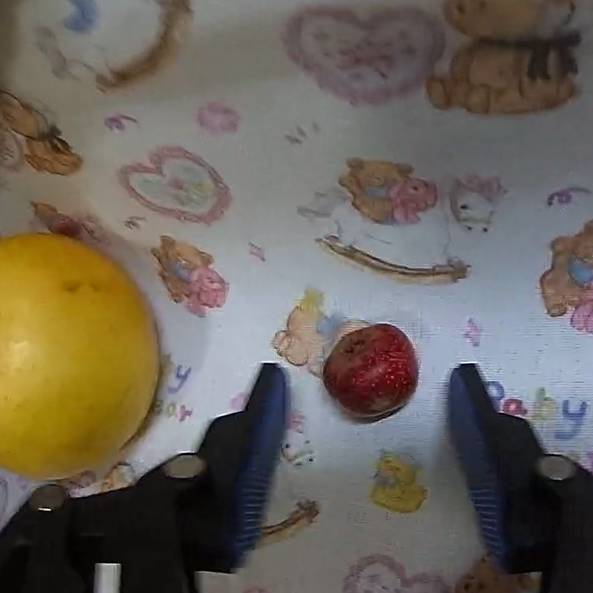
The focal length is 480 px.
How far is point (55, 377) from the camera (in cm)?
10.9
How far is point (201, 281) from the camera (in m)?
0.162
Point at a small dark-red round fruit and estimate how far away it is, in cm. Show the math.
Position in the image: (369, 371)
Opposite edges: (329, 395), (415, 348)
Size in pixels = sqrt((415 - 329)^2 + (395 - 348)^2) = 98 px
Real size: about 2.6 cm
Distance from the camera = focal length * real size / size in pixels = 480 * 2.6 / 98 = 12.7 cm
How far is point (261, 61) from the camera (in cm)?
8.5
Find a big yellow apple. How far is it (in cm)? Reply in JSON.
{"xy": [46, 352], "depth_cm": 10.8}
